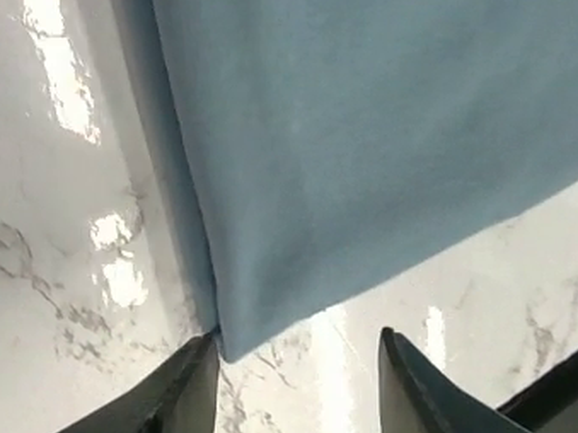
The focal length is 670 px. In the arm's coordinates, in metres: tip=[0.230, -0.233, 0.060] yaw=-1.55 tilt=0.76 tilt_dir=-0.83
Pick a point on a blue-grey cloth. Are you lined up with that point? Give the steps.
Blue-grey cloth: at (411, 43)
Going straight down, the gripper lands at: (184, 273)
Offset right in the image ≈ 0.065 m
Offset up in the image ≈ 0.060 m
Image right, in the arm's axes = (cos(yaw), sin(yaw)) = (cos(-1.55), sin(-1.55)) = (0.021, -1.000)
Image up, in the arm's axes = (-sin(yaw), cos(yaw)) = (1.000, 0.021)
Move = offset right · image right + offset up · image up = 0.065 · (0.021, -1.000) + 0.060 · (1.000, 0.021) = (0.061, -0.064) m
Goal = tip + move = (0.230, -0.233) + (0.061, -0.064) = (0.291, -0.297) m
Length of the move = √(0.061² + (-0.064)²) = 0.088 m
Lined up (within 0.02 m)? 0.088 ≥ 0.02, so no
